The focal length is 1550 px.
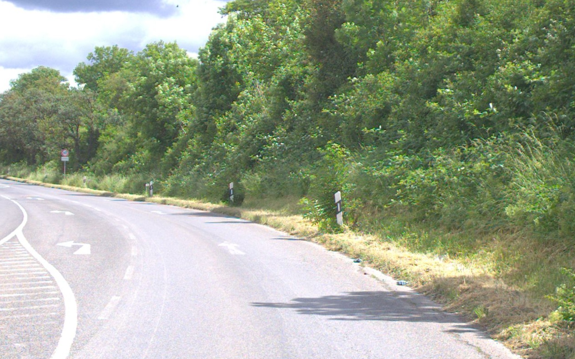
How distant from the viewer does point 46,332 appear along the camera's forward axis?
14.5m

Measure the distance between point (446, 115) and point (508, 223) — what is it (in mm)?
12321

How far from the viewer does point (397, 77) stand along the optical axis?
42.6 meters

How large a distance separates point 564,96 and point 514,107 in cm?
211

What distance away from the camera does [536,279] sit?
62.2 feet

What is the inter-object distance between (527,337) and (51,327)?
4.56 metres

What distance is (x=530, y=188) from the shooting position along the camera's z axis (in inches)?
934

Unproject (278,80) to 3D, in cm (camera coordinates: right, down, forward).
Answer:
(-44, -458, 7208)

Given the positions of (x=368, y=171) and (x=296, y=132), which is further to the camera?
(x=296, y=132)

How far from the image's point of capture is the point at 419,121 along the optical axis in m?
38.0

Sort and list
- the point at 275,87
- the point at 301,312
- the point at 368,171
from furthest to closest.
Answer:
the point at 275,87 → the point at 368,171 → the point at 301,312

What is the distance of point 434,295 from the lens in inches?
762

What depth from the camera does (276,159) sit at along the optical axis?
59857mm

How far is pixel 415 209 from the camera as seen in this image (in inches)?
1320

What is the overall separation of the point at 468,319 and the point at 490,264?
19.2 ft

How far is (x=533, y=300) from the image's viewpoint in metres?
16.9

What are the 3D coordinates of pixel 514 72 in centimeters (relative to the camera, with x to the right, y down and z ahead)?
(445, -208, 3042)

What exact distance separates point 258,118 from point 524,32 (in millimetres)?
42052

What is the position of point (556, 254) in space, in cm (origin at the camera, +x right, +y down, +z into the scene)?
(358, 98, 2060)

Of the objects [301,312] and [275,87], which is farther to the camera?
[275,87]

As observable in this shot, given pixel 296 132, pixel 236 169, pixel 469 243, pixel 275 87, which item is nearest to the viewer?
pixel 469 243

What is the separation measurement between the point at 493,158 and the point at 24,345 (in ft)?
56.7

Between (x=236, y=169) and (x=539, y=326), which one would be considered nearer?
(x=539, y=326)
